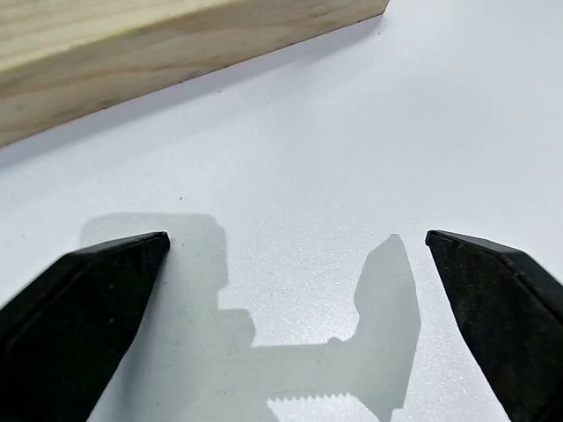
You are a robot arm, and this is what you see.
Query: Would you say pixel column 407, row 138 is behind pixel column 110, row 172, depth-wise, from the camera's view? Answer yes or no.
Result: yes
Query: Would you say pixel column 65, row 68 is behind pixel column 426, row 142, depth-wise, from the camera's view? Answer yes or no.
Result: no
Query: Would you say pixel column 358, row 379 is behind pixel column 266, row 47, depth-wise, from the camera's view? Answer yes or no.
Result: no
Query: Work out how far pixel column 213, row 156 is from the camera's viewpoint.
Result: The depth is 115 mm.
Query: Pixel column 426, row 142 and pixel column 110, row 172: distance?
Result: Around 143 mm, point to point.
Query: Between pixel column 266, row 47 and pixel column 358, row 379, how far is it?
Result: That's roughly 151 mm.
